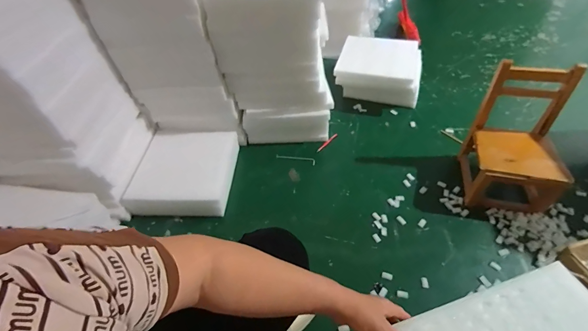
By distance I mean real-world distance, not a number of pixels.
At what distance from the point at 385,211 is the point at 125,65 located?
100.1 centimetres

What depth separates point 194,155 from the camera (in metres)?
1.188

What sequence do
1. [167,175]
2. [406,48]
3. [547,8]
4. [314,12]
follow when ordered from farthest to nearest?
[547,8] → [406,48] → [167,175] → [314,12]

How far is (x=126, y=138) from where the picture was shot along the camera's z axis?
106.7 cm

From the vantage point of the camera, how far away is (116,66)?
3.351 feet

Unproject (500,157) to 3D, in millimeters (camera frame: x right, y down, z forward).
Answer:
(675, -26, 1009)

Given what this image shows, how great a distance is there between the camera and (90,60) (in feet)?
3.049

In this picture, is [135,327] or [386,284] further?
[386,284]

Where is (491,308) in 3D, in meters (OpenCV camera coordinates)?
(0.300, 0.216, 0.474)

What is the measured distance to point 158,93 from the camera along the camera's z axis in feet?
3.669

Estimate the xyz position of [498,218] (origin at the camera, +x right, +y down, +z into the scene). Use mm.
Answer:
(684, 176, 1037)

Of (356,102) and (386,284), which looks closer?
(386,284)

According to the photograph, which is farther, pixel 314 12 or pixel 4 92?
pixel 314 12

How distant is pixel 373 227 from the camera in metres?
1.042

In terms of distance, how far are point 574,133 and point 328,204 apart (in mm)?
1031

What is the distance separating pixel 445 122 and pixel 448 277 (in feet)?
2.367

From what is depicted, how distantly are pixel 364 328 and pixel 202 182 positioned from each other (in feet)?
2.691

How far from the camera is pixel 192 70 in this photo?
1.059m

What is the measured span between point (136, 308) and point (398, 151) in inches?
45.73

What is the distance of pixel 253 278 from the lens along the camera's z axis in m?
0.409

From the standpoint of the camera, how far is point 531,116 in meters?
1.379

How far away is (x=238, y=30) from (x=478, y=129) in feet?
2.909

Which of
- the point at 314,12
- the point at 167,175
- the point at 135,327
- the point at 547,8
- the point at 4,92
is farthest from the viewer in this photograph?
the point at 547,8
